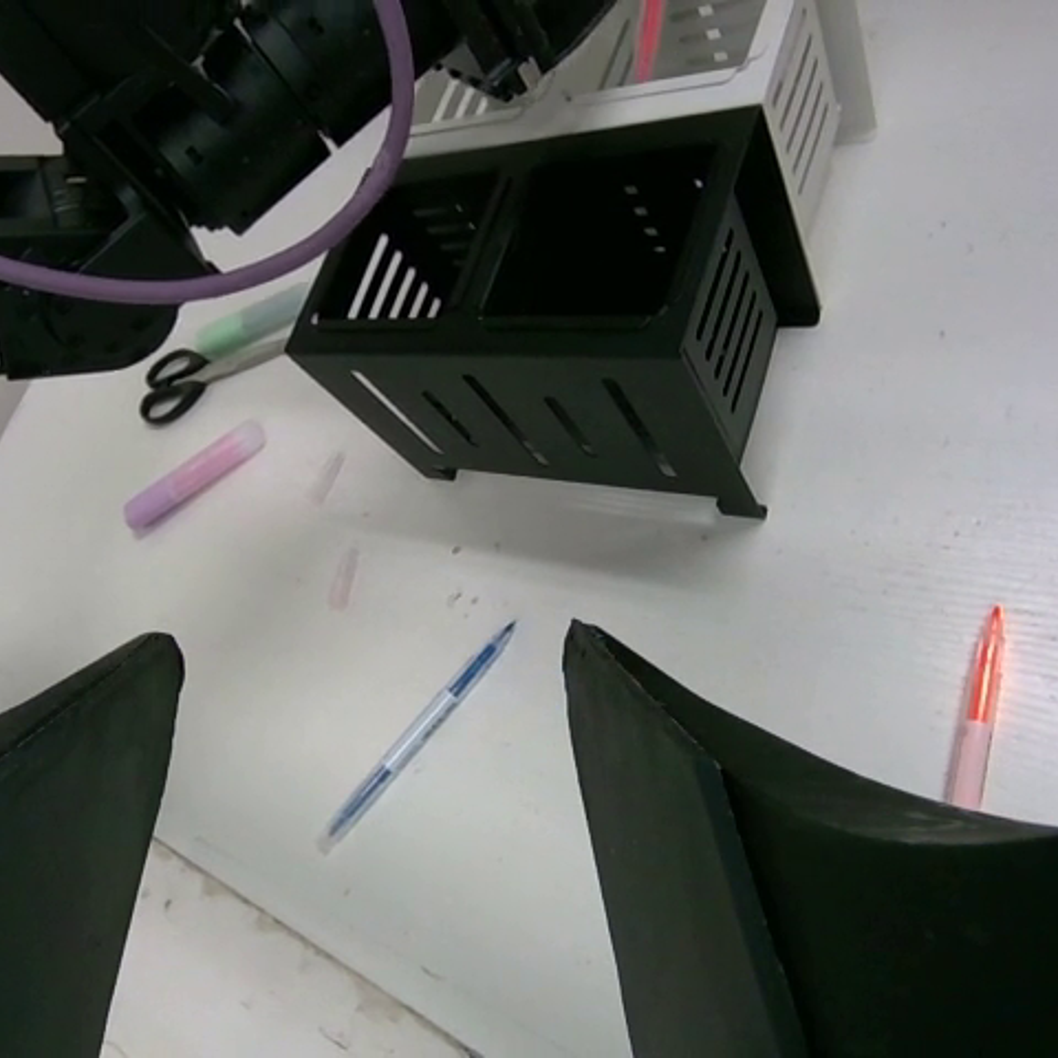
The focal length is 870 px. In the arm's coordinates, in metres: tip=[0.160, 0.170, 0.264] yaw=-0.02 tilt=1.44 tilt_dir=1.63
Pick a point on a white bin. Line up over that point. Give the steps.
White bin: pixel (805, 100)
Where the gripper would land: (740, 870)
Error right in the image ≈ 0.109 m
Error up in the image ≈ 0.285 m
Image right, in the arm's axes = (cos(yaw), sin(yaw)) = (cos(-0.02), sin(-0.02)) = (1.000, -0.020)
Image up, in the arm's axes = (-sin(yaw), cos(yaw)) = (0.020, 1.000)
Move = error right × image right + error up × image up = 0.109 × (1.000, -0.020) + 0.285 × (0.020, 1.000) = (0.115, 0.283) m
Goal = tip + move = (0.160, 0.170) + (0.115, 0.283) = (0.275, 0.453) m
Length of the move = √(0.115² + 0.283²) = 0.305 m
Lined up to begin with (within 0.02 m)? 0.305 ≥ 0.02, so no
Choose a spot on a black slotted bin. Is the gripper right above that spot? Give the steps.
Black slotted bin: pixel (574, 331)
Where the gripper would land: (740, 870)
Error right in the image ≈ 0.010 m (as if seen from straight overhead; perspective puts the point's pixel left of the landing spot)
Error up in the image ≈ 0.161 m
Image right, in the arm's axes = (cos(yaw), sin(yaw)) = (cos(-0.02), sin(-0.02)) = (1.000, -0.020)
Image up, in the arm's axes = (-sin(yaw), cos(yaw)) = (0.020, 1.000)
Move = error right × image right + error up × image up = 0.010 × (1.000, -0.020) + 0.161 × (0.020, 1.000) = (0.013, 0.161) m
Goal = tip + move = (0.160, 0.170) + (0.013, 0.161) = (0.173, 0.331) m
Length of the move = √(0.013² + 0.161²) = 0.162 m
Lined up (within 0.02 m)? 0.162 ≥ 0.02, so no
